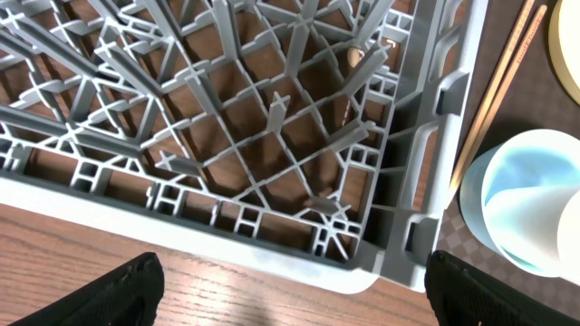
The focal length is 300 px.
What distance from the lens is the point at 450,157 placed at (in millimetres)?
176

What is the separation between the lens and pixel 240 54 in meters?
0.265

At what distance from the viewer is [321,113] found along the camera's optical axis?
0.893 feet

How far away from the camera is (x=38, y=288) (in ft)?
0.784

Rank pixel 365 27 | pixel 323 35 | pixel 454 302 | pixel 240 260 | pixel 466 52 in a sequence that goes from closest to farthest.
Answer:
pixel 454 302
pixel 466 52
pixel 240 260
pixel 365 27
pixel 323 35

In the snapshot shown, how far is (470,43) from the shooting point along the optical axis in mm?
184

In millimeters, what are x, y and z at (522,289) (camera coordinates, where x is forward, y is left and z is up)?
(278, -219, -120)

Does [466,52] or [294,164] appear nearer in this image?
[466,52]

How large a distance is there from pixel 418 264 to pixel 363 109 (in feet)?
0.496

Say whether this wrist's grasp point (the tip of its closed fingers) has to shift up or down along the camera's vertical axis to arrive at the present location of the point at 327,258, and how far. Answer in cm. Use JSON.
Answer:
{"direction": "down", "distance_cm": 4.9}

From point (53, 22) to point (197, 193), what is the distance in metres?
0.195

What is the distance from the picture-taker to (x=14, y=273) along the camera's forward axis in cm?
23.8

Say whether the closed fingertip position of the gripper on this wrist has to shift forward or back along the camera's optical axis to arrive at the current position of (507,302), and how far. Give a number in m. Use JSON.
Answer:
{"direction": "back", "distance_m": 0.033}

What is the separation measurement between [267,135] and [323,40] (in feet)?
0.332

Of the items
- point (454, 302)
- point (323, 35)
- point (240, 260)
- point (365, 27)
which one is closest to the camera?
point (454, 302)

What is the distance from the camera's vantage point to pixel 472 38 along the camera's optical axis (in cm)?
18.4

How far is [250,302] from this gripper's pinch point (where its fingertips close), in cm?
18.5

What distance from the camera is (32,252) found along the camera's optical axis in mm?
240

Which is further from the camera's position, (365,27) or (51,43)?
(365,27)

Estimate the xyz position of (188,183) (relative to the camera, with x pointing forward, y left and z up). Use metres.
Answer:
(0.253, 0.089, -0.017)

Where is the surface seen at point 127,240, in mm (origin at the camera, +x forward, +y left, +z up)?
(250, 141, -66)

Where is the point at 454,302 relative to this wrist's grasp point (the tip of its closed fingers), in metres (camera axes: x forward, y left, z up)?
(-0.015, -0.046, -0.005)

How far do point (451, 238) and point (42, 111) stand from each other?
0.378 metres

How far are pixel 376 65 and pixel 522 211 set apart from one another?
0.548 feet

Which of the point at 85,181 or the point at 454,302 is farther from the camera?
the point at 85,181

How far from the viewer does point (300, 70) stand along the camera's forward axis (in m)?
0.272

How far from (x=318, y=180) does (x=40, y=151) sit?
0.239 metres
